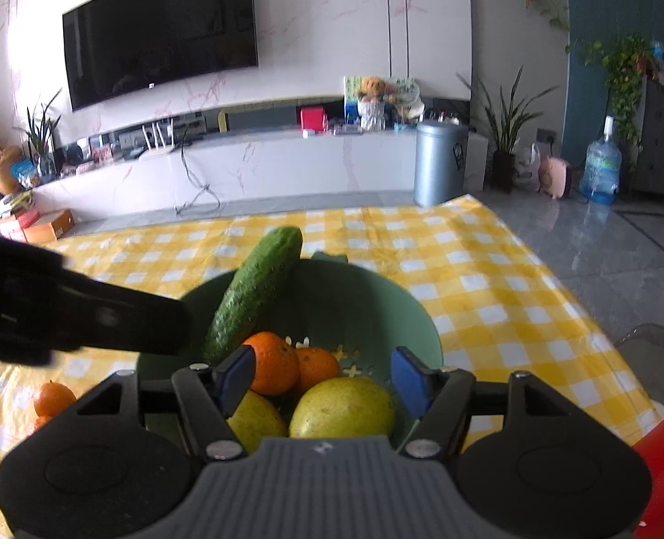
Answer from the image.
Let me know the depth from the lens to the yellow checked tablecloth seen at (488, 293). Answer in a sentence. I'd say 34.5 centimeters.
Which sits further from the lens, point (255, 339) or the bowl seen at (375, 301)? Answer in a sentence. The bowl seen at (375, 301) is more distant.
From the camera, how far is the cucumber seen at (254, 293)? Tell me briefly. Estimated at 23.8 centimeters.
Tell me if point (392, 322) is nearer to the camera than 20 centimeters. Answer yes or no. No.
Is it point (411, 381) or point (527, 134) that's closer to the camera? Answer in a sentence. Pretty sure it's point (411, 381).
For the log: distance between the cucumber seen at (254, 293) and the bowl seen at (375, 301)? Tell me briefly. Somewhere around 9.3 centimeters.
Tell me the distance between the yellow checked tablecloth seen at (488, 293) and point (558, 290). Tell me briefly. Estimated: 11.0 centimeters.
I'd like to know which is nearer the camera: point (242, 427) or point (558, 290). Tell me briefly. Point (242, 427), by the look of it.
